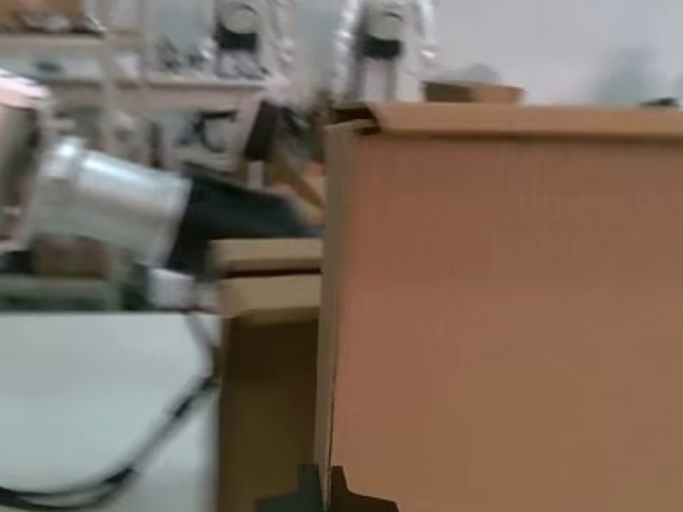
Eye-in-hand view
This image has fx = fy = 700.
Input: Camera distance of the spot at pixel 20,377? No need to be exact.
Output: 69 cm
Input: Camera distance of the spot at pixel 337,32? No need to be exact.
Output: 403 cm
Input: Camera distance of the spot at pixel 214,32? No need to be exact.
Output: 346 cm
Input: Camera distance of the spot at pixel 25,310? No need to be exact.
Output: 184 cm
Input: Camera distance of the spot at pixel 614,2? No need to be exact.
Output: 447 cm
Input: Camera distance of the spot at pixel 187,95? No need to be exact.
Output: 234 cm
